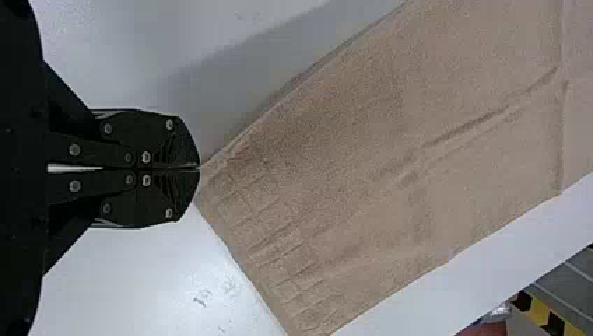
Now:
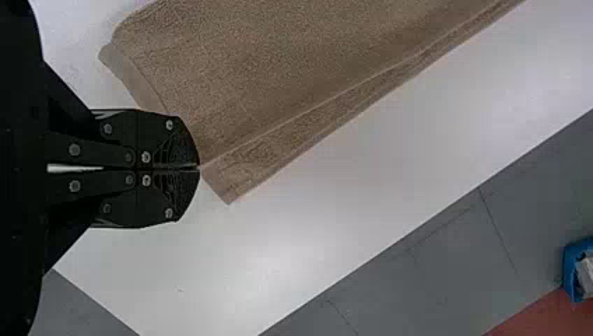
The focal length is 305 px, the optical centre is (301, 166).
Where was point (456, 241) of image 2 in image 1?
hidden
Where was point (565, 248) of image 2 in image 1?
hidden
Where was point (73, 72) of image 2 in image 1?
[205, 292]
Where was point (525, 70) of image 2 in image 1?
[500, 264]
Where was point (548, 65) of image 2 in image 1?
[513, 260]
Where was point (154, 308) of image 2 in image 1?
out of view
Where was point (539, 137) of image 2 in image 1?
[499, 299]
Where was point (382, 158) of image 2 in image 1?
[403, 322]
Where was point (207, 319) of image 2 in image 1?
out of view
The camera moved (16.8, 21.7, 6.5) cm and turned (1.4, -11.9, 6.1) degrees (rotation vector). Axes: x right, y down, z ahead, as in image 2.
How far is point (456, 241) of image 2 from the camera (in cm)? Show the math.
Same point in image 1: hidden, so can't triangulate
Depth ≈ 138.6 cm
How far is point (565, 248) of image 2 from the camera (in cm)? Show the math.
Same point in image 1: hidden, so can't triangulate
Depth ≈ 152.3 cm
